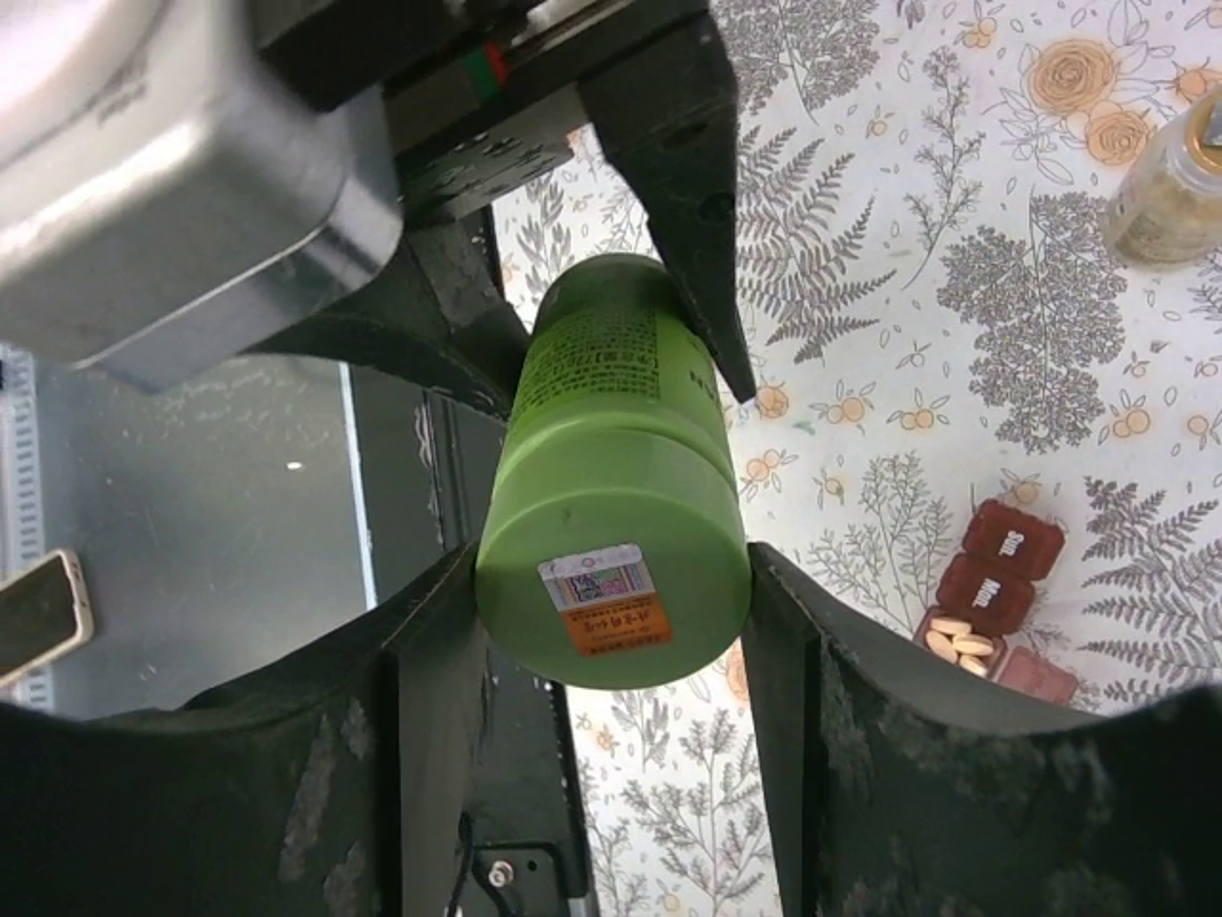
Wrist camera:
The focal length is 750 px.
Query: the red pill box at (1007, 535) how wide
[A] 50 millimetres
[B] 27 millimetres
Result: B
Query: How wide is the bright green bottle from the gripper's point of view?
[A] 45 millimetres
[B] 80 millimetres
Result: A
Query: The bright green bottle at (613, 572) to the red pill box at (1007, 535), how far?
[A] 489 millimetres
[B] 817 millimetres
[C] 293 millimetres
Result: C
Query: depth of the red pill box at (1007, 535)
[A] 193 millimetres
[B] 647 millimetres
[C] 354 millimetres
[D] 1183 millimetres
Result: C
